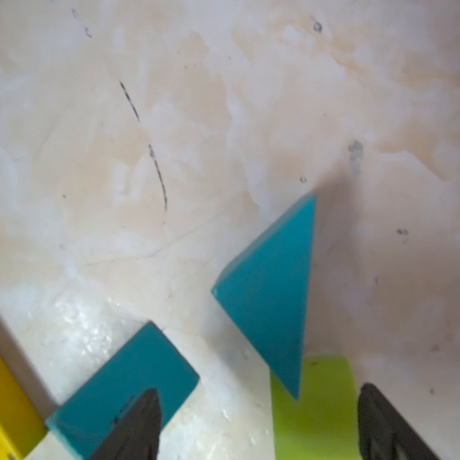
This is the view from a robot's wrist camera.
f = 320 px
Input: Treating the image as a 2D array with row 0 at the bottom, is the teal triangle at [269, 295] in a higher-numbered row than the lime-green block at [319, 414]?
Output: yes
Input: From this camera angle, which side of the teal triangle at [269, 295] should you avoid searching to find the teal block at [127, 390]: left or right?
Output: right
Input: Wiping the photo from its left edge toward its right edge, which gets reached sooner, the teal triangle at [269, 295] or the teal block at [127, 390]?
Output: the teal block
